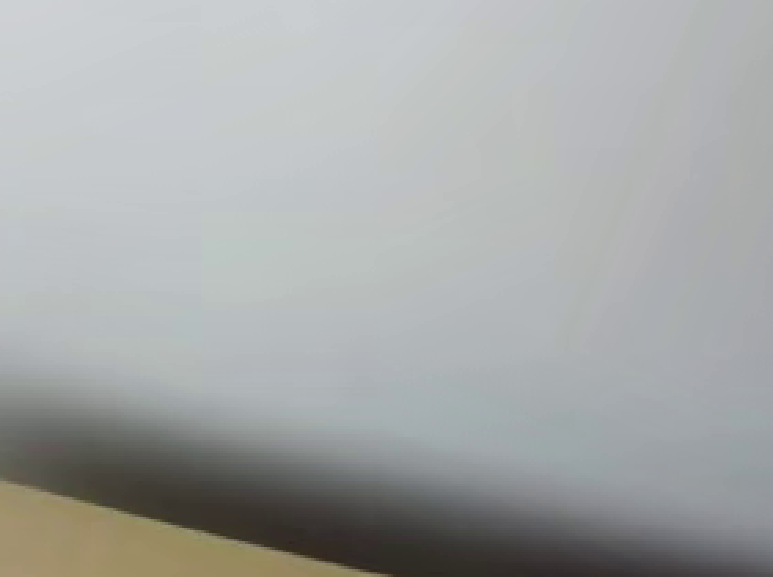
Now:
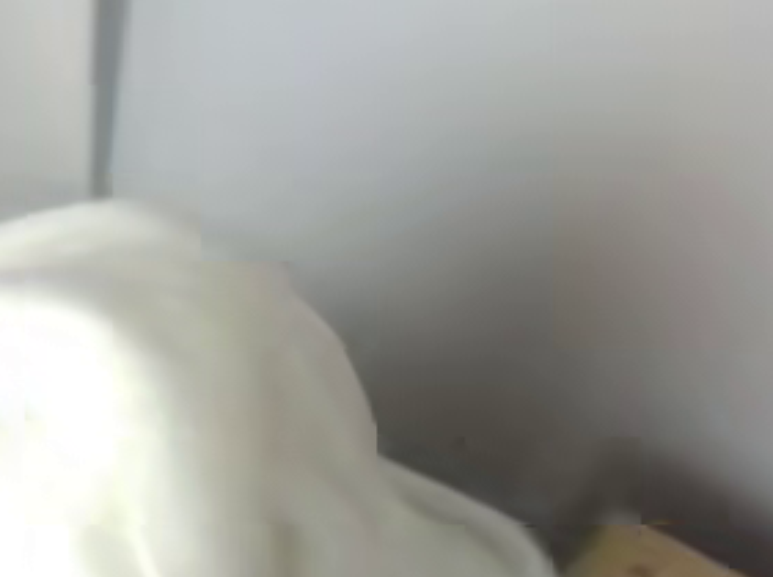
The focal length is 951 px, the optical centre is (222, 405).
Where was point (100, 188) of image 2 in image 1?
out of view
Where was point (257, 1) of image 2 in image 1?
out of view
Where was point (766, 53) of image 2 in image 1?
out of view
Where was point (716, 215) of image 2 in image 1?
out of view
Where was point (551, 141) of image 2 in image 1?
out of view
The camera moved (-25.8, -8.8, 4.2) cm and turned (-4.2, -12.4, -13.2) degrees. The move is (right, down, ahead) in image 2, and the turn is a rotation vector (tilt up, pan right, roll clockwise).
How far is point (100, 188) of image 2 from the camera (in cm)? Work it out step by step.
In image 1: out of view, so can't triangulate
Depth by eye: about 68.3 cm
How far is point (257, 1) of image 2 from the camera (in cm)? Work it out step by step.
In image 1: out of view, so can't triangulate
Depth by eye: about 50.5 cm
